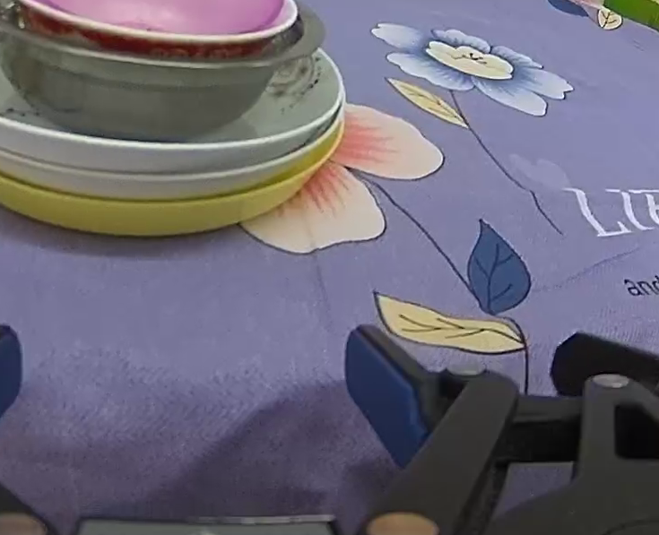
The distance from the camera to the point at 356,486 comes out to seventeen centimetres.
Seen from the camera, the point at 483,202 lies at a depth of twenty-nine centimetres.
The point at 559,118 sits thirty-nine centimetres from the camera.
